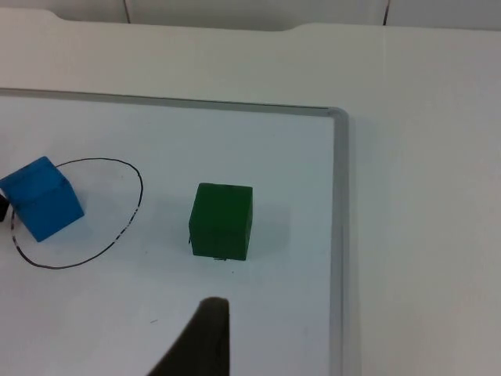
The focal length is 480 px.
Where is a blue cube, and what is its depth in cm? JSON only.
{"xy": [43, 197], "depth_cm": 42.5}
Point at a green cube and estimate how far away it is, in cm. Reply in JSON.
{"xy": [221, 221], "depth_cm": 39.4}
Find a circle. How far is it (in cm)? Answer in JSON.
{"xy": [133, 215], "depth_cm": 46.8}
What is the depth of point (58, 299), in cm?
40.8
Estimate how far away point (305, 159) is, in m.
0.51
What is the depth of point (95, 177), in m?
0.51
